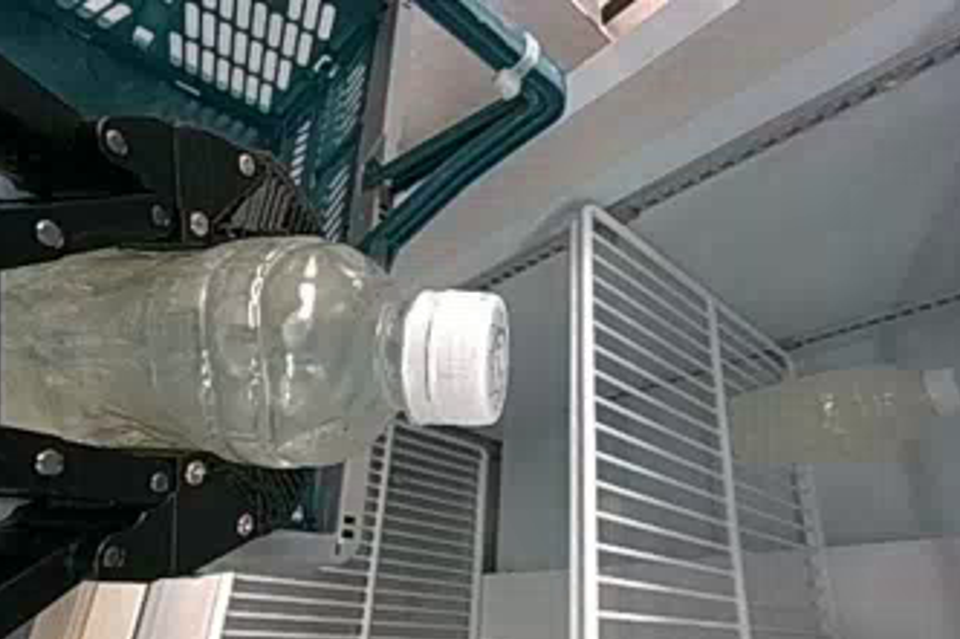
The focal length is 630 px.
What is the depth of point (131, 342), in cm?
13.2
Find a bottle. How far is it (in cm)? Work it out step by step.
Location: (244, 351)
Endpoints: (254, 241), (254, 464)
Apparent size = 464 - 241 = 223 px
Actual size ≈ 4.9 cm
Distance from the camera = focal length * actual size / apparent size = 630 * 4.9 / 223 = 13.8 cm
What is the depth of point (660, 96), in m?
0.355
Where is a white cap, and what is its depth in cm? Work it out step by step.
Location: (458, 328)
Endpoints: (455, 293), (455, 423)
Apparent size = 423 - 293 = 130 px
Actual size ≈ 2.9 cm
Distance from the camera = focal length * actual size / apparent size = 630 * 2.9 / 130 = 14.1 cm
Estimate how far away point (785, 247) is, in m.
0.483
